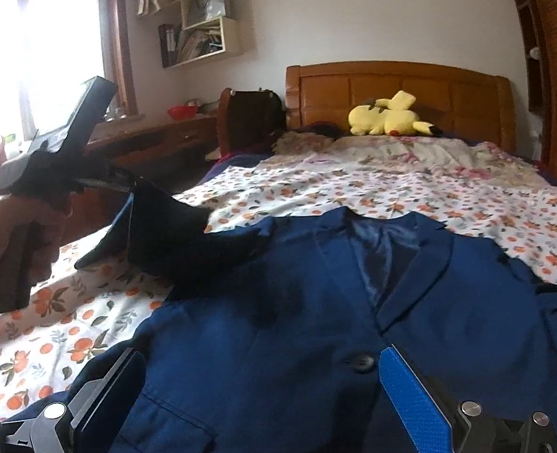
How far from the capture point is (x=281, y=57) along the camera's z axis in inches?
70.32

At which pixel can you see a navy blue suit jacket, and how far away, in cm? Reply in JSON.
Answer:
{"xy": [273, 323], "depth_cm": 28.4}

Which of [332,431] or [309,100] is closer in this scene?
[332,431]

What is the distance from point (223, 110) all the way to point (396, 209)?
0.887 metres

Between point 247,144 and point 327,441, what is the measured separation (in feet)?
4.541

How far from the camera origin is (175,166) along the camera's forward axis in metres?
1.544

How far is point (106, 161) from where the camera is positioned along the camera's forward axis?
0.206 meters

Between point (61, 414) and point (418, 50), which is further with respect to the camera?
point (418, 50)

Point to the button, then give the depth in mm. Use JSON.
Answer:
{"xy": [359, 363], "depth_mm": 219}

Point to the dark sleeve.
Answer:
(168, 238)

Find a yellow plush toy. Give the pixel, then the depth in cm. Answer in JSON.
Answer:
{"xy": [391, 117], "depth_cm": 141.2}

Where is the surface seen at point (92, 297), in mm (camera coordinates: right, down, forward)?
(-281, 99, 364)

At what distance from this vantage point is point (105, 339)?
285 mm

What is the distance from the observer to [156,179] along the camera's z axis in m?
1.425

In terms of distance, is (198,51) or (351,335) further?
(198,51)

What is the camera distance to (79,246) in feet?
1.873

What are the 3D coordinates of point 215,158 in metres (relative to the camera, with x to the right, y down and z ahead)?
(-0.350, -0.393, 1.585)

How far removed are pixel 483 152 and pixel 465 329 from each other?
132.4 centimetres

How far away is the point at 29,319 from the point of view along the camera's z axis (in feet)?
0.959

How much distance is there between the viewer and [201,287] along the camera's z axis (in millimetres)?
356

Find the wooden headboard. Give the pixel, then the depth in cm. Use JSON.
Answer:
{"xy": [446, 96], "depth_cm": 139.0}

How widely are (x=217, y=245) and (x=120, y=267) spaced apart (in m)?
0.184

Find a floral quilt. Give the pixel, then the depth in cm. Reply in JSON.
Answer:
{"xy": [405, 153], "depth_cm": 121.6}
